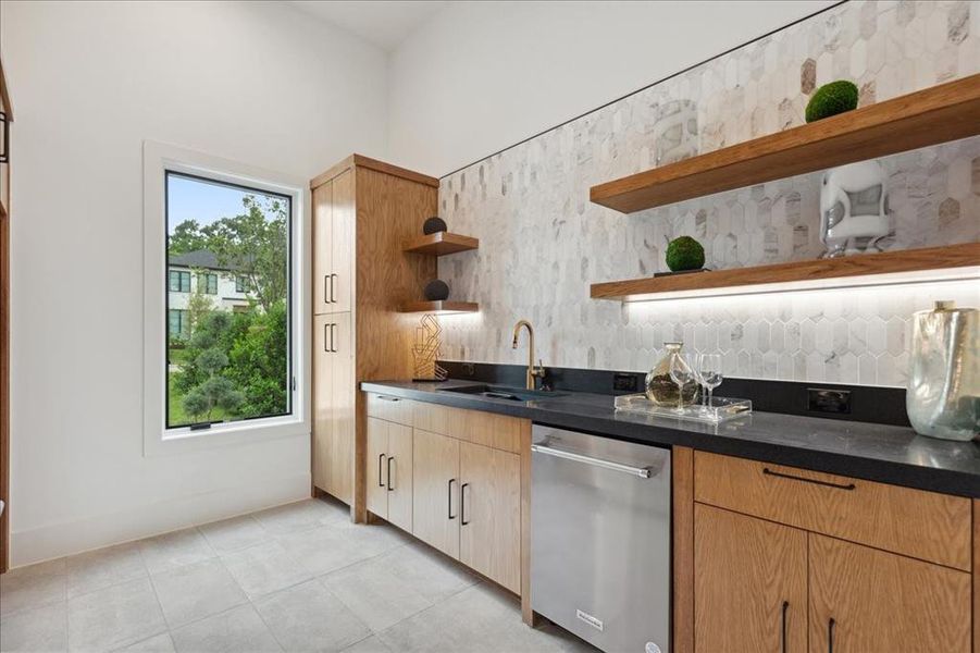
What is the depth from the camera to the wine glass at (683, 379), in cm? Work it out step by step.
Edge pixels: (679, 351), (689, 406)
Actual span across the line of sight ≈ 21.4 cm
Apparent span = √((689 - 679)² + (406 - 351)²) = 56 px
Focal length ≈ 470 px
Distance from the camera = focal length × actual span / apparent span = 470 × 21.4 / 56 = 179.6 cm
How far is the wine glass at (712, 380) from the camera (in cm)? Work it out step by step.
Edge pixels: (705, 353), (711, 408)
Actual span across the line of sight ≈ 21.3 cm
Apparent span = √((711 - 705)² + (408 - 353)²) = 55 px
Distance from the camera = focal length × actual span / apparent span = 470 × 21.3 / 55 = 182.0 cm
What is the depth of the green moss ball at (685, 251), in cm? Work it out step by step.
Edge pixels: (665, 254), (705, 254)
Actual span across the line of sight ≈ 16.9 cm
Apparent span = 705 - 665 = 40 px
Distance from the camera = focal length × actual span / apparent span = 470 × 16.9 / 40 = 198.6 cm
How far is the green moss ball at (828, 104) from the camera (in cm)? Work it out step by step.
Edge pixels: (805, 107), (859, 91)
Actual span across the line of sight ≈ 18.7 cm
Apparent span = √((859 - 805)² + (107 - 91)²) = 56 px
Distance from the camera = focal length × actual span / apparent span = 470 × 18.7 / 56 = 156.9 cm
